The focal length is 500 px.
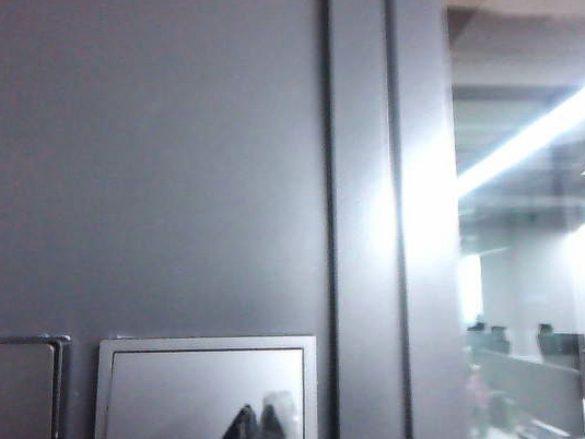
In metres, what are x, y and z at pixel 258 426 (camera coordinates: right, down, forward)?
(-0.006, 0.036, 0.086)

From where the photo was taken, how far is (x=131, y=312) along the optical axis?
7.94 inches

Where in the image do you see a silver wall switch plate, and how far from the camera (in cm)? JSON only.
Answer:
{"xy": [208, 381], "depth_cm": 19.4}

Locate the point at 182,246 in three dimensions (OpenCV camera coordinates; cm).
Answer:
(-4.6, 1.1, 21.0)

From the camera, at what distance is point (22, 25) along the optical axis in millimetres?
226

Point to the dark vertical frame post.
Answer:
(361, 223)

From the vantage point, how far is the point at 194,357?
0.195m

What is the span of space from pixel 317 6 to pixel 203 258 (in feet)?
0.430

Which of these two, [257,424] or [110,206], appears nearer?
[257,424]

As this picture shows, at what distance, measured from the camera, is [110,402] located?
0.621 ft

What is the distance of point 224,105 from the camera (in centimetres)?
22.4

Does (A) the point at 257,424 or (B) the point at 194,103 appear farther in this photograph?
(B) the point at 194,103

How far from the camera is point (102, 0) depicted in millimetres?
230

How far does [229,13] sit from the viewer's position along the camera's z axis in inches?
9.18

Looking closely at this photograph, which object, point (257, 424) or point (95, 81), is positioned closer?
point (257, 424)

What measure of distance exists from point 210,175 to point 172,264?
0.136 ft

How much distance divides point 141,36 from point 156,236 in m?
0.092

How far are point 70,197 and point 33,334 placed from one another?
0.185ft

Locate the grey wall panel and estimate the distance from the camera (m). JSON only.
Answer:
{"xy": [138, 147], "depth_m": 0.217}

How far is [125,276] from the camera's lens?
205 mm
